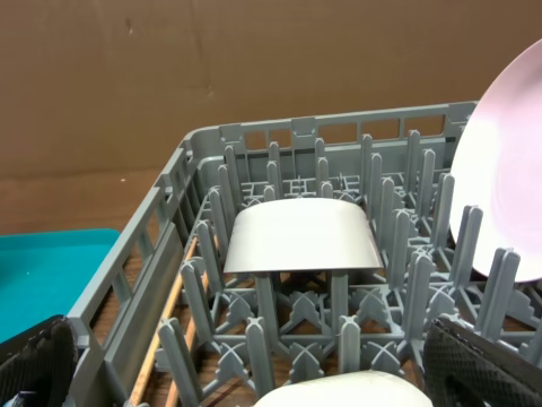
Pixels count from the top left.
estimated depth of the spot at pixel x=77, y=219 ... 51 centimetres
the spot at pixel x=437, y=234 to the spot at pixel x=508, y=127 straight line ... 11 centimetres
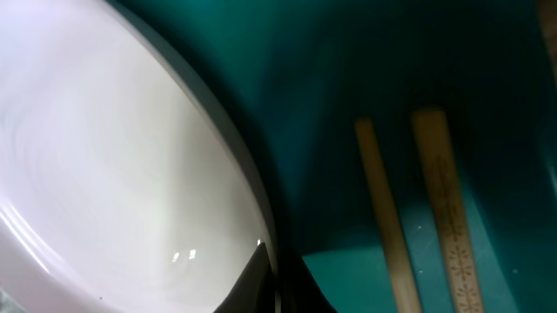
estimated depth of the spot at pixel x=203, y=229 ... 11 centimetres
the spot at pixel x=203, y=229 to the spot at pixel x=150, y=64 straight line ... 6 centimetres
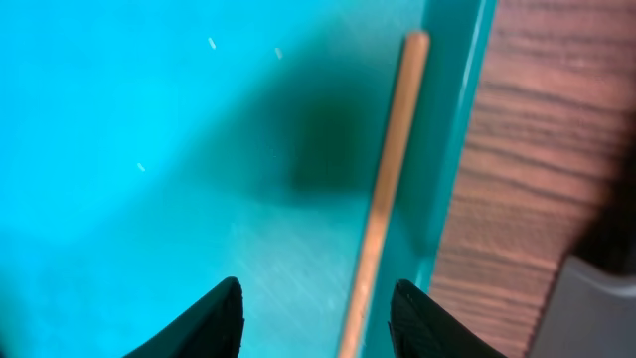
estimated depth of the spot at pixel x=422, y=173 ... 11 centimetres
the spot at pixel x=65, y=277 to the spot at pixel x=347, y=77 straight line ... 16 centimetres
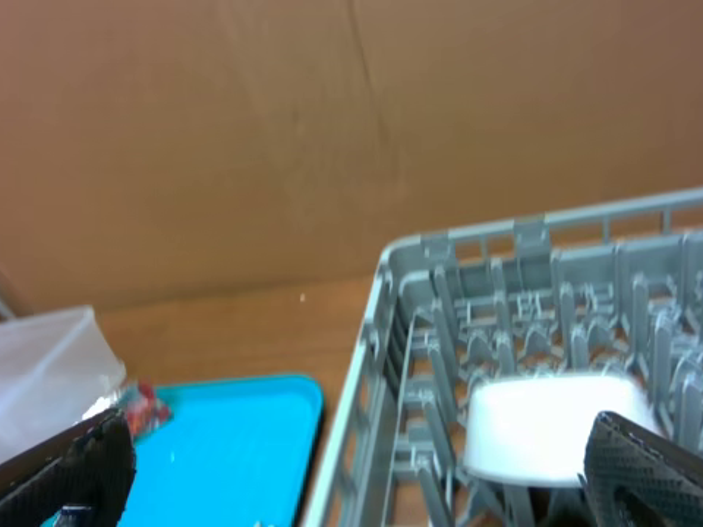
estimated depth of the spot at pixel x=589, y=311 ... 44 centimetres
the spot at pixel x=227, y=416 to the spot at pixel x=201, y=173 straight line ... 33 centimetres
